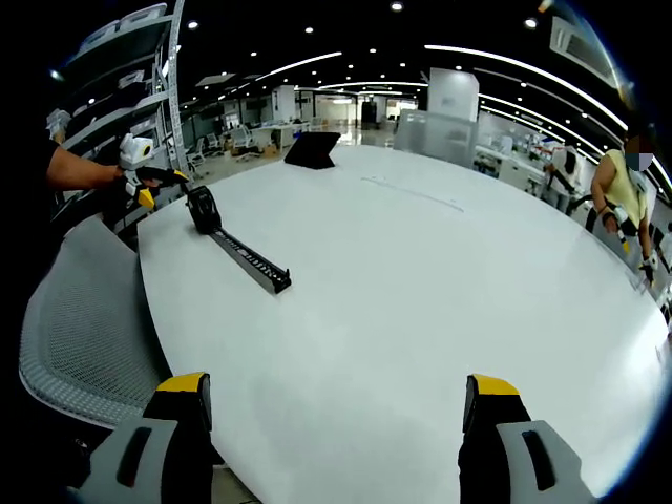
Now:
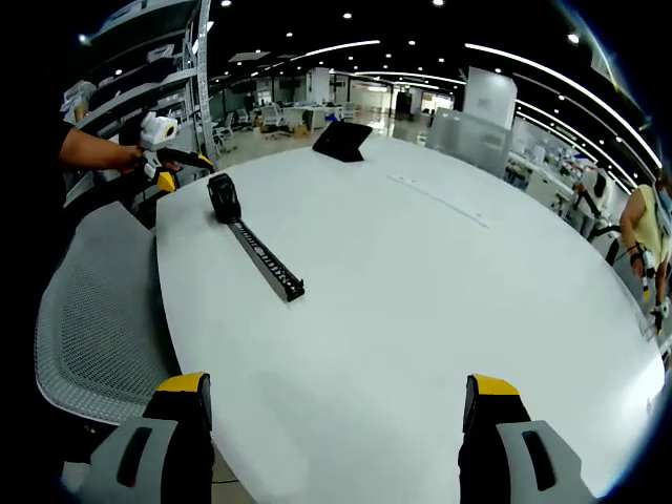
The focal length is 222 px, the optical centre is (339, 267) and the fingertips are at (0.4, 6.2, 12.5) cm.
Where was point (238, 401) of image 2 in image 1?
[234, 399]
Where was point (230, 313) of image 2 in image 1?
[218, 312]
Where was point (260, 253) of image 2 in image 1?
[244, 254]
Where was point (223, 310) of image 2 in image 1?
[210, 310]
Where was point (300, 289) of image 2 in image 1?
[287, 279]
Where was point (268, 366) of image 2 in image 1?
[261, 360]
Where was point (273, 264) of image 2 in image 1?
[257, 261]
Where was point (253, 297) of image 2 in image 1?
[240, 295]
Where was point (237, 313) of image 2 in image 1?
[225, 311]
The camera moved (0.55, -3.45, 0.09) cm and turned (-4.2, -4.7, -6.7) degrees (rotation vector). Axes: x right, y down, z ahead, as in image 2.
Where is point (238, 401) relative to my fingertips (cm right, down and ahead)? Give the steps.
Match in image 1: (234, 399)
Lens distortion: too large to triangulate
Estimated depth ≈ 16.8 cm
Right of the camera ≈ -9.5 cm
Down from the camera ≈ 12.8 cm
Offset = (right, down, depth) - fingertips = (-9.5, 12.8, 16.8) - (0.4, 6.2, 12.5) = (-9.9, 6.6, 4.3) cm
Would the fingertips close on that exact spot? no
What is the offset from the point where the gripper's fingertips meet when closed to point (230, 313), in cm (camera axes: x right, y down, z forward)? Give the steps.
Match in image 1: (218, 312)
Lens distortion: noticeable, but triangulation still works here
Without the rotation = (218, 312) rotated by (4.2, 4.7, 6.7) degrees = (238, 281)
Parallax in y = 281 - 313 = -32 px
Pixels from centre = 281 - 267 = 14 px
Depth = (focal length · move down - pixels from centre · move ahead) / parallax = (222 · (-3.45) - 14 · 0.09) / (-32) = (-765.9 - 1.26) / (-32) = -767.16 / (-32) = 24.0 cm
Right of the camera ≈ -13.0 cm
Down from the camera ≈ 5.6 cm
Offset = (right, down, depth) - fingertips = (-13.0, 5.6, 24.0) - (0.4, 6.2, 12.5) = (-13.4, -0.6, 11.5) cm
Would the fingertips close on that exact spot? no
